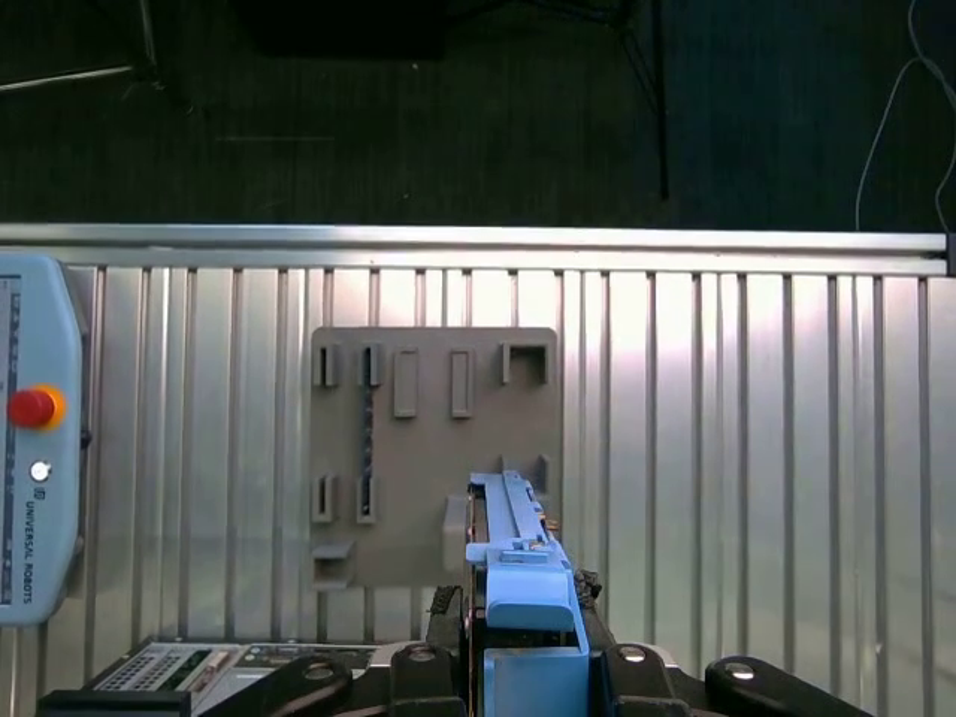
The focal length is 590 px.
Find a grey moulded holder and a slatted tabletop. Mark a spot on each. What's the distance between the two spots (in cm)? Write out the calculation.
Grey moulded holder: pixel (433, 448), depth ≈ 49.3 cm
Slatted tabletop: pixel (719, 420), depth ≈ 50.7 cm
Gap across the image ≈ 24.5 cm
Depth gap = 50.7 − 49.3 = 1.4 cm
Distance = √(gap across the image² + depth gap²) = √(24.5² + 1.4²) = 24.5 cm
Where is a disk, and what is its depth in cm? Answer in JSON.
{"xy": [519, 575], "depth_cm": 13.5}
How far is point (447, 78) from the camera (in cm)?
131.9
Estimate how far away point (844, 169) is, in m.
1.33
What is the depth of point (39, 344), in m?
0.46
